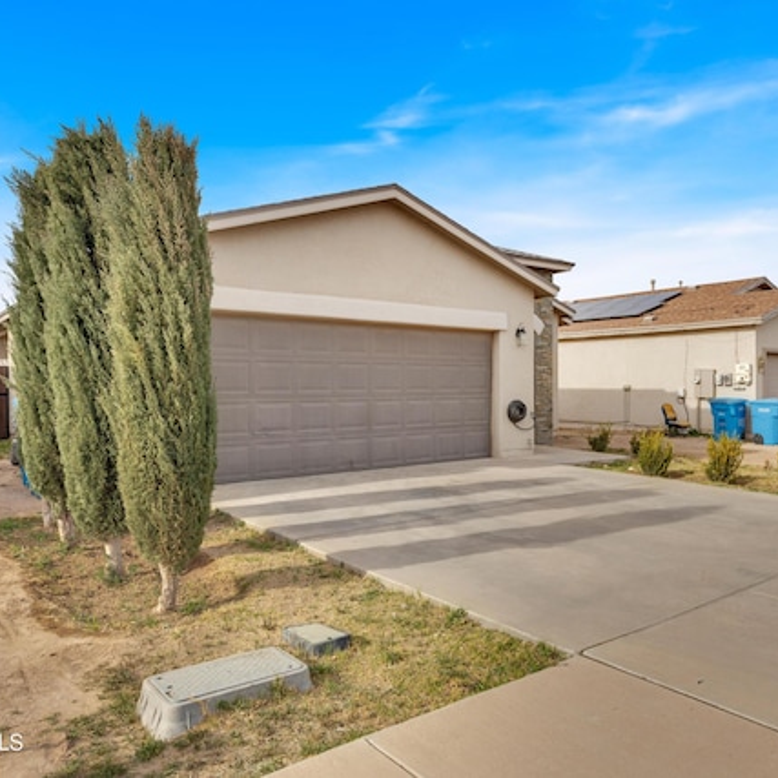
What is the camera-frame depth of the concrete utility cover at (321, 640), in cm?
351.2
